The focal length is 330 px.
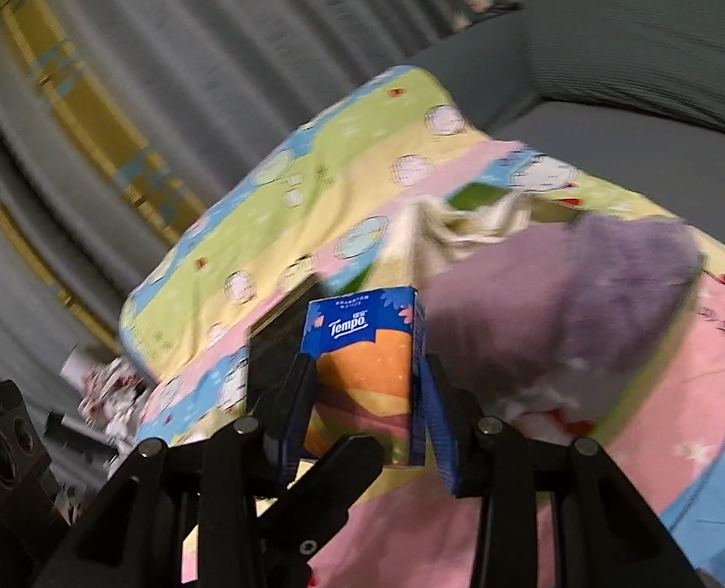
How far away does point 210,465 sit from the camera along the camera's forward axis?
0.06m

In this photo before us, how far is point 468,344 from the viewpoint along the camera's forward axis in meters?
0.19

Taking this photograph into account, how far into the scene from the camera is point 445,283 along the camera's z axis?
221mm

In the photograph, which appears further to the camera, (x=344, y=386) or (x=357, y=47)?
(x=357, y=47)

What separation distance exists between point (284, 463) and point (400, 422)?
48mm

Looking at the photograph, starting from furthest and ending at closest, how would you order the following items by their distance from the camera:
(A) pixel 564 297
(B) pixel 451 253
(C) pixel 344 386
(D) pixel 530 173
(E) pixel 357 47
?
(E) pixel 357 47
(D) pixel 530 173
(B) pixel 451 253
(A) pixel 564 297
(C) pixel 344 386

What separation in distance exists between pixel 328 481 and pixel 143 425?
77.7 cm

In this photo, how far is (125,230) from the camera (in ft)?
3.21

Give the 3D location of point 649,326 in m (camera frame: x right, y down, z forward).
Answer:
(0.179, 0.023, 0.148)

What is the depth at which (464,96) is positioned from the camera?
0.57 metres

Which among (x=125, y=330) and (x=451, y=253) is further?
(x=125, y=330)

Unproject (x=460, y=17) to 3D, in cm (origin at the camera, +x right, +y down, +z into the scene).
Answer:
(28.1, -80.4, 67.5)

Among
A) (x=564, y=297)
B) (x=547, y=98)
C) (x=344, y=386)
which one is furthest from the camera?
(x=547, y=98)

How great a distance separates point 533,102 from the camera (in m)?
0.59

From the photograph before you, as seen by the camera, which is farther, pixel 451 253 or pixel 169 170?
pixel 169 170

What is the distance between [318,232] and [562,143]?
48.3 centimetres

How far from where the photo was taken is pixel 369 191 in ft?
2.03

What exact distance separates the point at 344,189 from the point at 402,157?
0.432ft

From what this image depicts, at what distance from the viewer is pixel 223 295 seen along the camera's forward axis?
0.69 meters

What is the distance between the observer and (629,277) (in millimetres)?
144

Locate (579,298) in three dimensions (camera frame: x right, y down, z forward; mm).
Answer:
(110, 3, 142)

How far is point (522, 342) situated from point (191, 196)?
114.7 centimetres

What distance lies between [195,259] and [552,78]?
871mm
